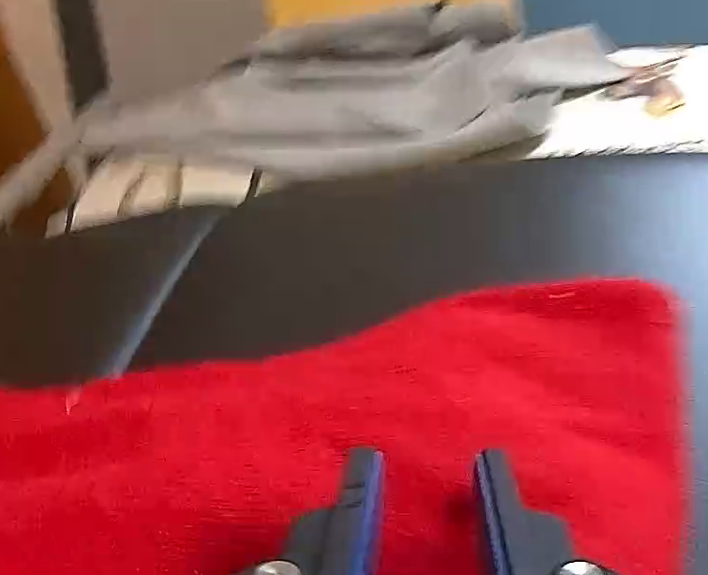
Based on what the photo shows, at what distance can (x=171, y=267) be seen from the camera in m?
0.398

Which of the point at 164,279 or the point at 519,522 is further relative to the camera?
the point at 164,279

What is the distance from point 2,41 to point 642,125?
157.7cm

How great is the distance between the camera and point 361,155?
0.655 metres

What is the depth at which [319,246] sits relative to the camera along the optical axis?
362 millimetres

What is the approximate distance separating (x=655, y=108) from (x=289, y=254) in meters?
0.453

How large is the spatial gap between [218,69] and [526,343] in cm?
84.8

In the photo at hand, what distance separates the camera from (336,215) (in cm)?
38.4

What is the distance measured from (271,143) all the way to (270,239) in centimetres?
36.7

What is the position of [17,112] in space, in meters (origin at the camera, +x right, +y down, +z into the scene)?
(-0.944, -0.486, 1.355)

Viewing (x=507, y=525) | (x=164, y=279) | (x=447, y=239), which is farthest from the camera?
(x=164, y=279)

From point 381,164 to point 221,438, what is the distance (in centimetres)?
49.6

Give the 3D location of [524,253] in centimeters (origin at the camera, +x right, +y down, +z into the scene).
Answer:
(9.1, -1.9, 30.2)

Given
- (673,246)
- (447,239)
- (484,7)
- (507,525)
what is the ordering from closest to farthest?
(507,525), (673,246), (447,239), (484,7)

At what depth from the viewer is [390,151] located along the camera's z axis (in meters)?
0.637

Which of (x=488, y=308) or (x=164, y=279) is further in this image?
(x=164, y=279)

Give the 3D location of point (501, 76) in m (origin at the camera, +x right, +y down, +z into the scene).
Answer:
(0.166, -0.248, 0.627)

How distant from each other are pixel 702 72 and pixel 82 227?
70.6 cm

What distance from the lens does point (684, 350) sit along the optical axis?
0.729 ft

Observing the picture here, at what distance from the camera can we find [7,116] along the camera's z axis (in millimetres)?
1315

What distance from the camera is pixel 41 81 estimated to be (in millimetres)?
1378

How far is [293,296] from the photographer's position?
1.082ft

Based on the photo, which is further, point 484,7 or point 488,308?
point 484,7
